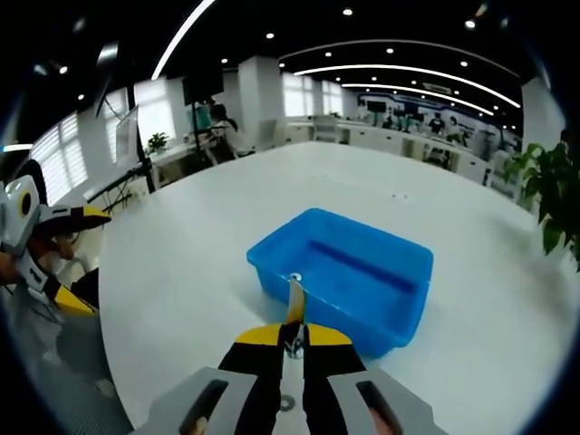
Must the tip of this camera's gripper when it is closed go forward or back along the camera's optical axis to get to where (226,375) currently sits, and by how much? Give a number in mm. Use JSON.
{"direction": "back", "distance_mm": 76}

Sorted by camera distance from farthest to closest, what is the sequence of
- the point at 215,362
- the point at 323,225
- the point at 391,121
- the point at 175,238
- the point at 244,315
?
the point at 391,121 > the point at 175,238 > the point at 323,225 > the point at 244,315 > the point at 215,362

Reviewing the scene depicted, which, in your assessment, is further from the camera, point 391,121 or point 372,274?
point 391,121

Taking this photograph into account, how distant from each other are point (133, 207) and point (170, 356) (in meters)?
0.551

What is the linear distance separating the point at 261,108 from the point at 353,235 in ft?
13.241

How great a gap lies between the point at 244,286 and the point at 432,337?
22.4 centimetres

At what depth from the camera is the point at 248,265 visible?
0.249m

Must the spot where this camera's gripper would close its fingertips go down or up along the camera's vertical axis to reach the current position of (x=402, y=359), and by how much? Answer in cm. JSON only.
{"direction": "down", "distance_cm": 5.8}

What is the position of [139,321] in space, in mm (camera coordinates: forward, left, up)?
(163, 192, -113)

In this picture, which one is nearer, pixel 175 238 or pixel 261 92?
pixel 175 238

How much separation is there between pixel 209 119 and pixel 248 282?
1750mm

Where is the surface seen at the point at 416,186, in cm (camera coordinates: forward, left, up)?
(46.0, -35.7, 13.1)

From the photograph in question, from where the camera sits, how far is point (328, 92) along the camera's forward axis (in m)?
4.823

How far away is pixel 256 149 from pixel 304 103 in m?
3.854

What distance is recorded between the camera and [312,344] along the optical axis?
77mm

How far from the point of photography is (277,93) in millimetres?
3396

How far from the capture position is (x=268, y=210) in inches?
14.52

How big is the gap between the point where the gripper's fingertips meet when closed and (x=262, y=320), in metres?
0.071

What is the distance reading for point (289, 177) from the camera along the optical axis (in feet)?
1.730

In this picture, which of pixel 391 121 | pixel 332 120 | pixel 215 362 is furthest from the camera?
pixel 391 121

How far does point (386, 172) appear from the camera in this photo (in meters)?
0.551

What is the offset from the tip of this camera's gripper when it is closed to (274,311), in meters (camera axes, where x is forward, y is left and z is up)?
(0.064, 0.023, -0.022)

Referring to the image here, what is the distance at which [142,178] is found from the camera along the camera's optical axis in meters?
0.457

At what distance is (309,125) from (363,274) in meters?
3.062

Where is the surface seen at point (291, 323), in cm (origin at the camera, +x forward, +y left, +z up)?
(9.4, 0.1, -4.9)

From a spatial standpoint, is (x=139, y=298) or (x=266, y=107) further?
(x=266, y=107)

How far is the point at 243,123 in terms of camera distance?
3705 millimetres
